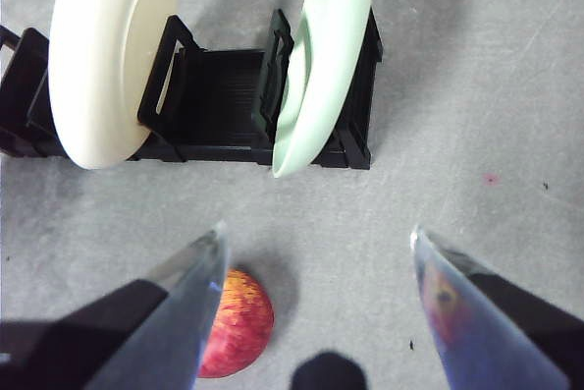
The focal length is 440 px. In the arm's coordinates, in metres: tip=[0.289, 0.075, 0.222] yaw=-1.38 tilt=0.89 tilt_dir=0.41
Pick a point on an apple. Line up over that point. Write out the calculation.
Apple: pixel (235, 323)
Where the gripper would land: (396, 324)
Offset right in the image ≈ -0.095 m
Offset up in the image ≈ -0.004 m
Image right, in the arm's axes = (cos(yaw), sin(yaw)) = (cos(-1.38), sin(-1.38)) = (0.190, -0.982)
Image up, in the arm's axes = (-sin(yaw), cos(yaw)) = (0.982, 0.190)
Move = offset right · image right + offset up · image up = -0.095 · (0.190, -0.982) + (-0.004) · (0.982, 0.190) = (-0.022, 0.093) m
New position = tip + move = (0.289, 0.075) + (-0.022, 0.093) = (0.267, 0.168) m
Distance to move = √((-0.022)² + 0.093²) = 0.096 m
Lined up before the move (within 0.02 m)? 0.096 ≥ 0.02, so no
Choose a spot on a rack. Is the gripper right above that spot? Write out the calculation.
Rack: pixel (212, 106)
Where the gripper would land: (396, 324)
Offset right in the image ≈ -0.161 m
Offset up in the image ≈ 0.201 m
Image right, in the arm's axes = (cos(yaw), sin(yaw)) = (cos(-1.38), sin(-1.38)) = (0.190, -0.982)
Image up, in the arm's axes = (-sin(yaw), cos(yaw)) = (0.982, 0.190)
Move = offset right · image right + offset up · image up = -0.161 · (0.190, -0.982) + 0.201 · (0.982, 0.190) = (0.167, 0.196) m
New position = tip + move = (0.289, 0.075) + (0.167, 0.196) = (0.456, 0.271) m
Distance to move = √(0.167² + 0.196²) = 0.257 m
Lined up (within 0.02 m)? 0.257 ≥ 0.02, so no
